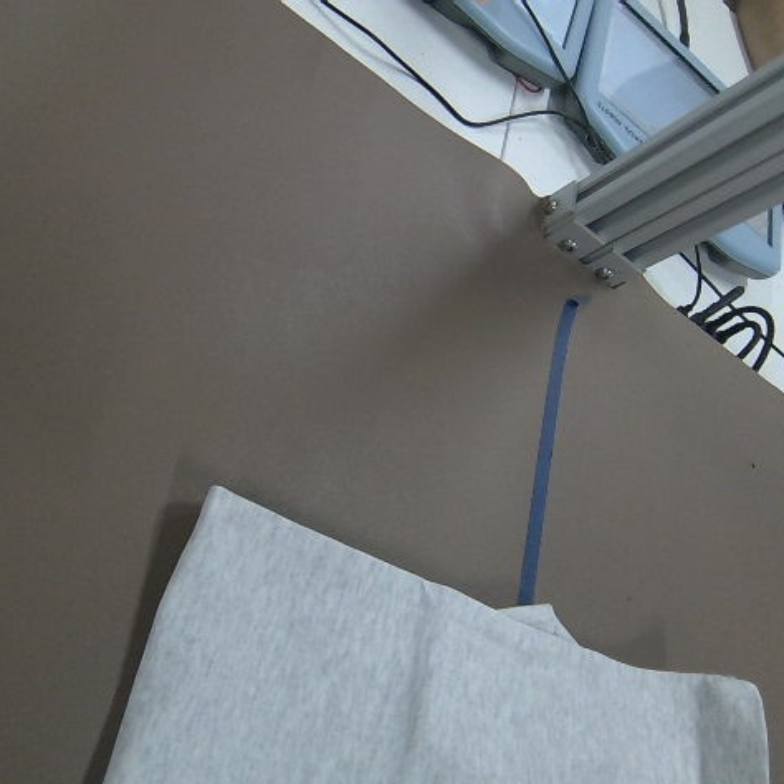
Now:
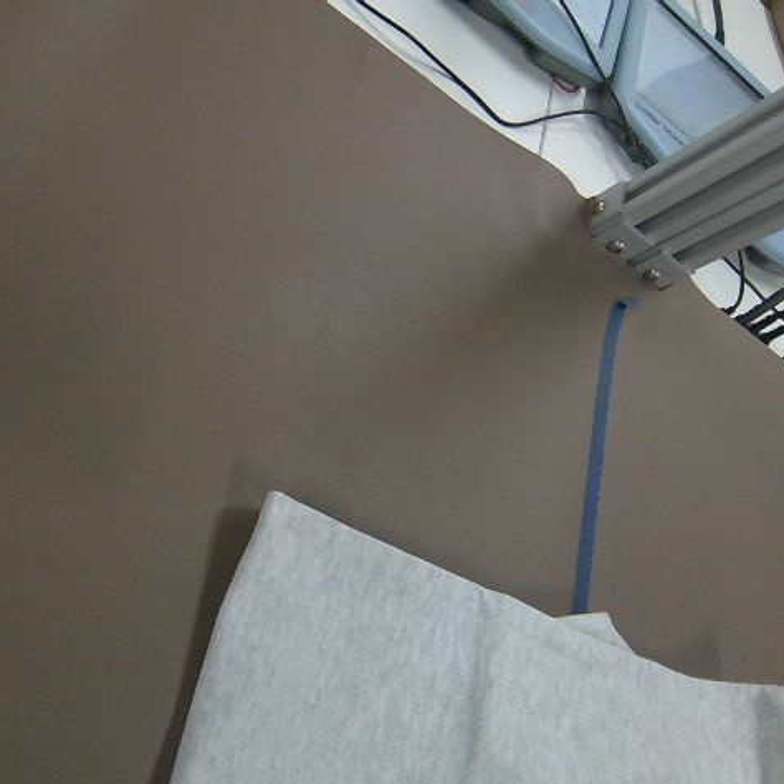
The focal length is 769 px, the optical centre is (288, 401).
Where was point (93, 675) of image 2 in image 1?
[31, 667]
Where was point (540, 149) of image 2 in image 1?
[501, 149]
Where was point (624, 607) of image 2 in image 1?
[569, 599]
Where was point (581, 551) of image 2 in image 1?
[527, 545]
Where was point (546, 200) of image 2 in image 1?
[501, 200]
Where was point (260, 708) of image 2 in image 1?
[198, 699]
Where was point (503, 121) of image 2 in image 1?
[466, 121]
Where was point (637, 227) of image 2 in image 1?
[588, 226]
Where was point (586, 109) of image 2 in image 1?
[549, 110]
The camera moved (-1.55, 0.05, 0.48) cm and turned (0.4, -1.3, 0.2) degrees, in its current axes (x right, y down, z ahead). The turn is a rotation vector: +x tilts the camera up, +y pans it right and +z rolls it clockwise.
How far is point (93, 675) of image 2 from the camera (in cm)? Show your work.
Match in image 1: (31, 667)
Lens distortion: small
Without the rotation = (31, 667) rotated by (-0.4, 1.3, -0.2) degrees = (51, 672)
Parallax in x = 51 - 93 = -42 px
Pixels from centre = 51 - 288 = -237 px
Depth = (focal length * move right - pixels from centre * move ahead) / parallax = (769 * (-1.55) - (-237) * 0.48) / (-42) = (-1191.95 - (-113.76)) / (-42) = -1078.19 / (-42) = 25.7 cm
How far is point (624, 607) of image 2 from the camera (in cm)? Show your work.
Match in image 1: (569, 599)
Lens distortion: small
Without the rotation = (569, 599) rotated by (-0.4, 1.3, -0.2) degrees = (590, 605)
Parallax in x = 590 - 624 = -34 px
Pixels from centre = 590 - 288 = 302 px
Depth = (focal length * move right - pixels from centre * move ahead) / parallax = (769 * (-1.55) - 302 * 0.48) / (-34) = (-1191.95 - 144.96) / (-34) = -1336.91 / (-34) = 39.3 cm
